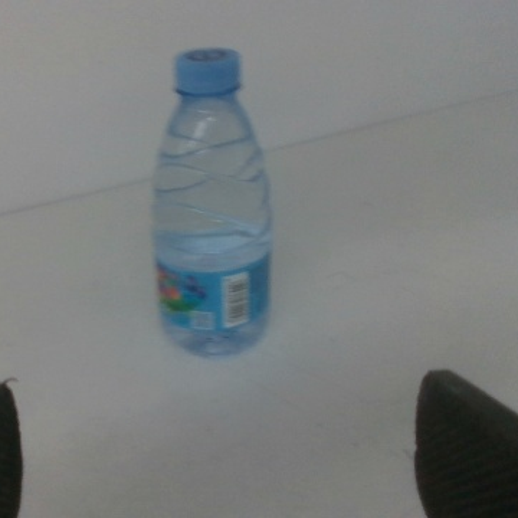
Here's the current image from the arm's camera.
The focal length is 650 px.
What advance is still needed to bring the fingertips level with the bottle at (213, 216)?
20.7 centimeters.
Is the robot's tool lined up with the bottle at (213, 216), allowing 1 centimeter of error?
No.
